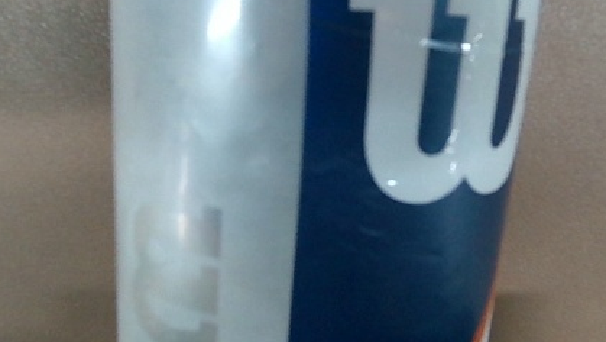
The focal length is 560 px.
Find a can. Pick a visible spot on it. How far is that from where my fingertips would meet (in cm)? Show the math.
Where the fingertips would meet: at (300, 341), depth ≈ 16.4 cm
Can: at (336, 149), depth ≈ 7.8 cm
Forward = object depth - fingertip depth = 7.8 - 16.4 = -8.6 cm
Right of the fingertips ≈ 1.1 cm
Down from the fingertips ≈ -5.8 cm
Straight-line distance = √(forward² + right² + down²) = √((-8.6)² + 1.1² + (-5.8)²) = 10.4 cm
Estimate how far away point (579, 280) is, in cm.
15.1
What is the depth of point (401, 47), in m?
0.08
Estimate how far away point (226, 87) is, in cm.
7.7
